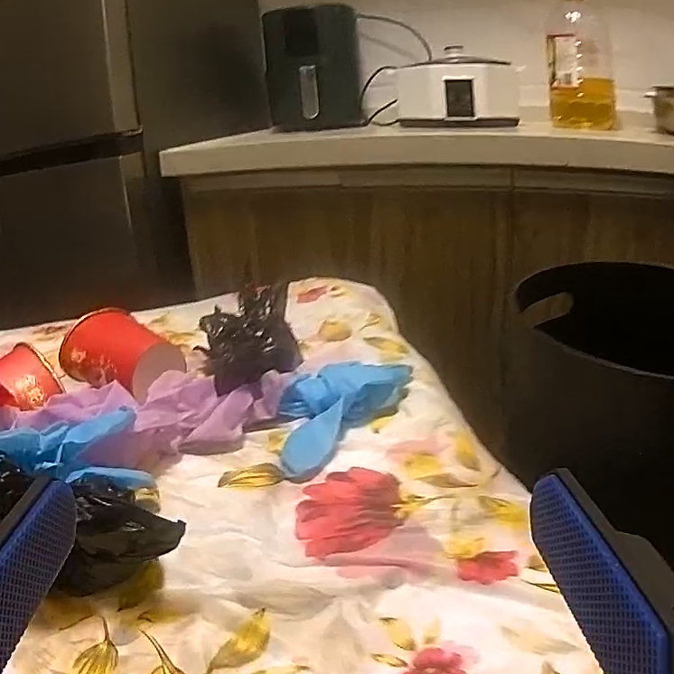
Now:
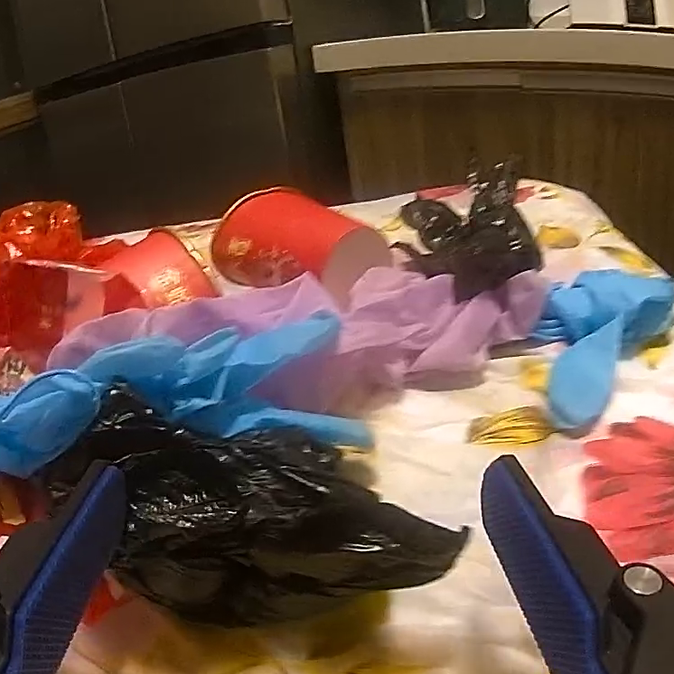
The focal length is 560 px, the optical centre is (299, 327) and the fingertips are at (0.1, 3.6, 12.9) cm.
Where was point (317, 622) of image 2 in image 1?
[122, 590]
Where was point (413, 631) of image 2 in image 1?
[176, 592]
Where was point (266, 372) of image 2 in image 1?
[86, 446]
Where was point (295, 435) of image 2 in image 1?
[103, 480]
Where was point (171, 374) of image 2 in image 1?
[31, 449]
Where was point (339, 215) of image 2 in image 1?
[149, 330]
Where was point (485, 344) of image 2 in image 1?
[241, 422]
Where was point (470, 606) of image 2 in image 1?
[208, 578]
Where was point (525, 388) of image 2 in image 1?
[268, 451]
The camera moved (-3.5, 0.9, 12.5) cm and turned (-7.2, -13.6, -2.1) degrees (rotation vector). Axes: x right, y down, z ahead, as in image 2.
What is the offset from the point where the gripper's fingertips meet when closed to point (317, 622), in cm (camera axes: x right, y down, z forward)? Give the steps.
Match in image 1: (122, 590)
Lens distortion: too large to triangulate
Estimated depth ≈ 14.8 cm
Right of the camera ≈ 0.5 cm
Down from the camera ≈ 8.7 cm
Offset = (right, down, depth) - fingertips = (0.5, 8.7, 14.8) - (0.1, 3.6, 12.9) = (0.4, 5.1, 1.9) cm
Between the fingers? no
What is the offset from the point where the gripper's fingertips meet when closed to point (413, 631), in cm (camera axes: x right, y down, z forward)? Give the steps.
Match in image 1: (176, 592)
Lens distortion: large, but it has little effect on this depth
Without the rotation = (176, 592) rotated by (7.2, 13.6, 2.1) degrees = (306, 503)
Shift in y = 503 - 631 = -128 px
Pixels from centre = 503 - 327 = 176 px
Depth = (focal length · move down - pixels from centre · move ahead) / shift = (560 · 0.9 - 176 · 12.5) / (-128) = (504 - 2200) / (-128) = -1696 / (-128) = 13.2 cm
Right of the camera ≈ 3.1 cm
Down from the camera ≈ 8.1 cm
Offset = (right, down, depth) - fingertips = (3.1, 8.1, 13.2) - (0.1, 3.6, 12.9) = (3.0, 4.5, 0.3) cm
Between the fingers? no
